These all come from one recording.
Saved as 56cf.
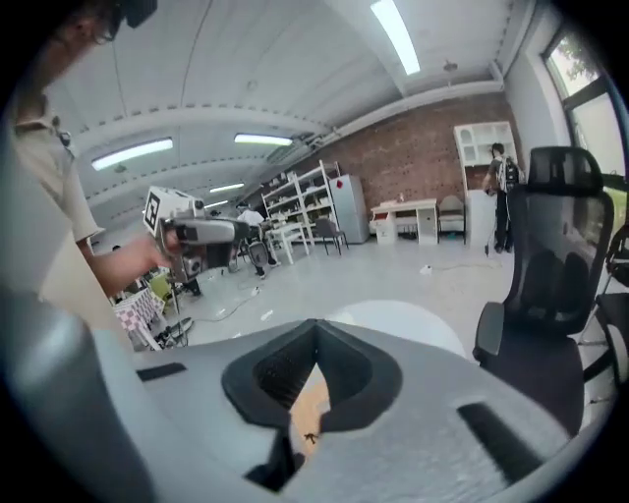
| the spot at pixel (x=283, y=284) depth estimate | 2.47m |
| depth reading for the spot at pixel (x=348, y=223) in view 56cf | 3.39m |
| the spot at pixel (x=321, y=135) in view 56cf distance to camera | 3.16m |
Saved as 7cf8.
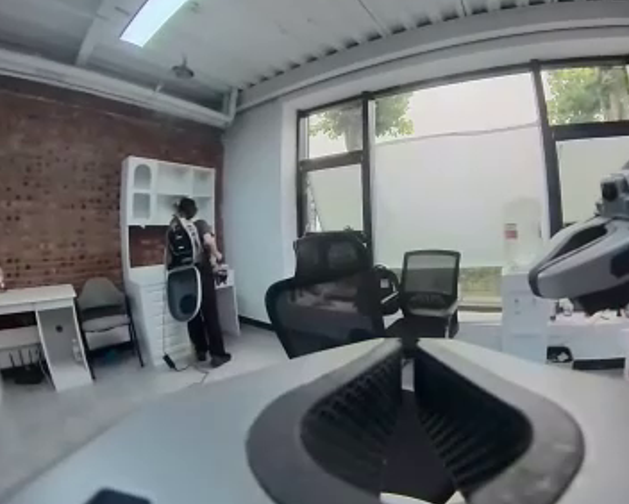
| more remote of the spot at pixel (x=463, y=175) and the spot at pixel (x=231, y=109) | The spot at pixel (x=231, y=109) |
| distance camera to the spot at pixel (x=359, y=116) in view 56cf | 2.79m |
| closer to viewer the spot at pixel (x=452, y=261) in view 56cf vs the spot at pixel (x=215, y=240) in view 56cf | The spot at pixel (x=215, y=240) in view 56cf |
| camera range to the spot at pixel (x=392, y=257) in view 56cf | 2.31m |
